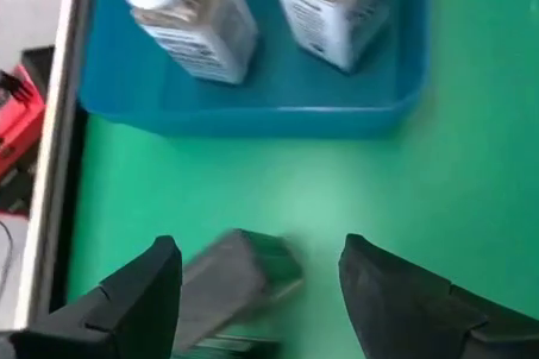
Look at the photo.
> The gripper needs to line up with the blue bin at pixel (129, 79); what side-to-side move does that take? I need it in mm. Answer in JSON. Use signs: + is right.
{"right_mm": -77}
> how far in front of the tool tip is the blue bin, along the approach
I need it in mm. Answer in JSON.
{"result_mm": 181}
